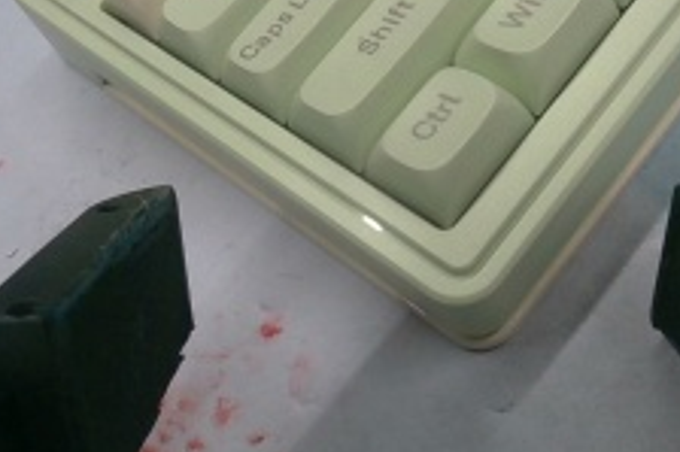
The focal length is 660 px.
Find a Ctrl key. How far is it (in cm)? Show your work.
Pixel: (447, 141)
Opposite edges: (402, 202), (493, 84)
Span in pixels = sqrt((493 - 402)^2 + (202 - 84)^2) = 149 px
True span ≈ 2.2 cm
Distance = focal length * true span / span in pixels = 660 * 2.2 / 149 = 9.7 cm
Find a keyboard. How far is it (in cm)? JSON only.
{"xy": [426, 65], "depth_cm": 10.8}
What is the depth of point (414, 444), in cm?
11.2
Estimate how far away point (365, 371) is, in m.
0.120
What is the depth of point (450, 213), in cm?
10.1
